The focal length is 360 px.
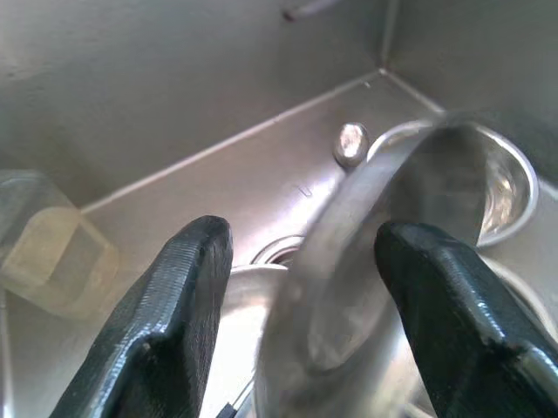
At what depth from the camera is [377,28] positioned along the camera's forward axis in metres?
0.406

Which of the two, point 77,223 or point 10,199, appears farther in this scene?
point 77,223

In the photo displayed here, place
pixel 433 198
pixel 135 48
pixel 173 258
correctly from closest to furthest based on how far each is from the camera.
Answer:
pixel 173 258 → pixel 433 198 → pixel 135 48

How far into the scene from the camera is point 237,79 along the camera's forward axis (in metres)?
0.358

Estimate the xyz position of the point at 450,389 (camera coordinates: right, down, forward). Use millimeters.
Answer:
(33, 36, 67)

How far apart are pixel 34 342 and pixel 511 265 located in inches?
16.23

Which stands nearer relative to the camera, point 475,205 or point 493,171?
point 475,205

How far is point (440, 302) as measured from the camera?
2.65 inches

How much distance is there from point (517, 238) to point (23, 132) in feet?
1.432

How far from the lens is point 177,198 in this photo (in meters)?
0.376

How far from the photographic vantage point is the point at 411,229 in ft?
0.284

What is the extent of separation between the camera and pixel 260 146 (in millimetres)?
407

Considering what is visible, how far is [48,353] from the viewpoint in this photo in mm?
286

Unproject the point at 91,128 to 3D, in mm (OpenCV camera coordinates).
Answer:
(-171, -69, 311)

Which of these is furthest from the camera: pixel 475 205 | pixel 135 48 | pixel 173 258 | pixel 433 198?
pixel 135 48

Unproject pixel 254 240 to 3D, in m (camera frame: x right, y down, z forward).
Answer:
(-0.026, 0.035, 0.342)

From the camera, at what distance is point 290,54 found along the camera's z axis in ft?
1.214

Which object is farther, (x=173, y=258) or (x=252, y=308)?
(x=252, y=308)

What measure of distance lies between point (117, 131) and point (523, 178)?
1.230 feet

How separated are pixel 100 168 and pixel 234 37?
183mm

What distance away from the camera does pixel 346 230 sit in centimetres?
10.5

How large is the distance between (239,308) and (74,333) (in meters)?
0.144

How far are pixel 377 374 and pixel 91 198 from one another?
0.327 metres
